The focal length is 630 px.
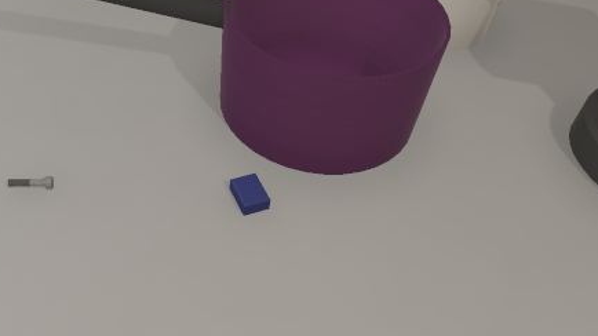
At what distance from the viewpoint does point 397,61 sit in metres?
0.563

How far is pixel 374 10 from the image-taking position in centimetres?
55.6

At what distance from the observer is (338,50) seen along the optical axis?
23.46 inches

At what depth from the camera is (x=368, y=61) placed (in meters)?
0.589

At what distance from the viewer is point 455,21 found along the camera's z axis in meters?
0.604

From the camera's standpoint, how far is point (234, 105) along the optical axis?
1.585 ft

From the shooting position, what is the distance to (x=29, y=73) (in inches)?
20.47
